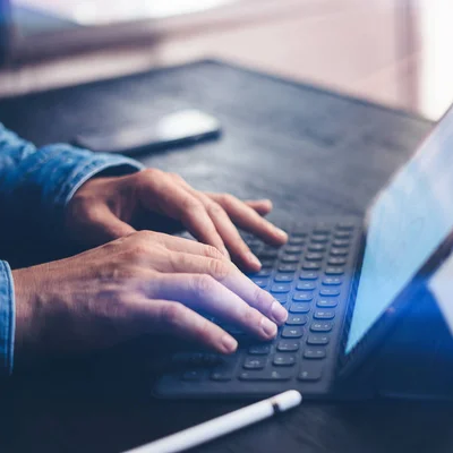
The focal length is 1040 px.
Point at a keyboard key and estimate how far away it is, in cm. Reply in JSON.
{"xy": [267, 375], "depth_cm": 57.4}
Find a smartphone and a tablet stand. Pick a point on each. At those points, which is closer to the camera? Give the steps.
Smartphone: at (154, 134), depth: about 96.2 cm
Tablet stand: at (434, 340), depth: about 54.2 cm
Comparison: 54.2 < 96.2
Closer to the camera: tablet stand
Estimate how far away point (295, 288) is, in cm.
66.4
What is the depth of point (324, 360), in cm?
58.2
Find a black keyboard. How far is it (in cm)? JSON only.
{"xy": [307, 308], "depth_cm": 63.5}
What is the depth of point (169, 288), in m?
0.607
